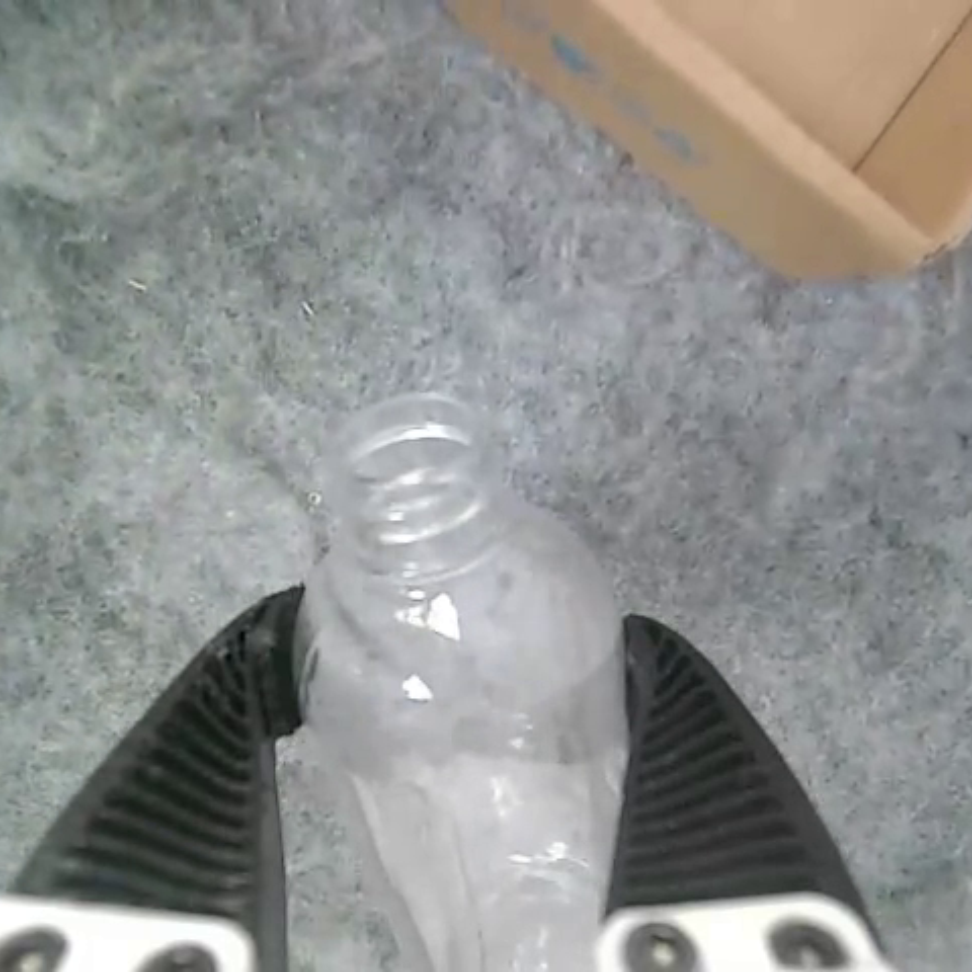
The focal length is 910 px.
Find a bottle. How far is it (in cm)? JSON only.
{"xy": [458, 642], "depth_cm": 12.5}
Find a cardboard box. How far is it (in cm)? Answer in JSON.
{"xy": [845, 132], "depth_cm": 17.9}
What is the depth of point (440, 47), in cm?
17.3
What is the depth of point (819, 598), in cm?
20.1
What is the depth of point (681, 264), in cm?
18.4
